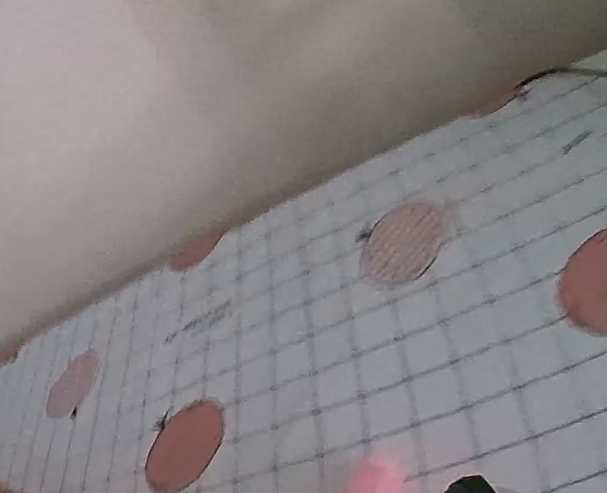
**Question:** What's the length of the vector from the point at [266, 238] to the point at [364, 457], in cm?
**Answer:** roughly 22.0 centimetres

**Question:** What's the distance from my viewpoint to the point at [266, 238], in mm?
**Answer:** Depth: 453 millimetres.

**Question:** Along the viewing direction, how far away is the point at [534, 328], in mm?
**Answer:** Approximately 279 millimetres.

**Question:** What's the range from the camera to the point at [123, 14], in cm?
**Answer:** That's 40.3 centimetres.

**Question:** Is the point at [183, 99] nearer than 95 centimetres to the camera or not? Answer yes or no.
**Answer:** yes

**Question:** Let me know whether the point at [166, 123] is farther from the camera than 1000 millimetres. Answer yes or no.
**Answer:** no

